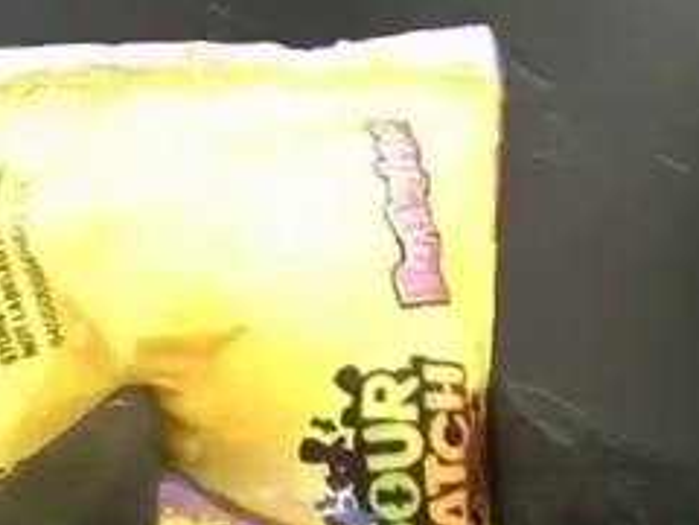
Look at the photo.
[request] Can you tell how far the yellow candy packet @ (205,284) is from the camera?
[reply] ~106 mm
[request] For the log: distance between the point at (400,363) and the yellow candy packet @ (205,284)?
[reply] ~23 mm
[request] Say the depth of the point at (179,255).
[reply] ~106 mm
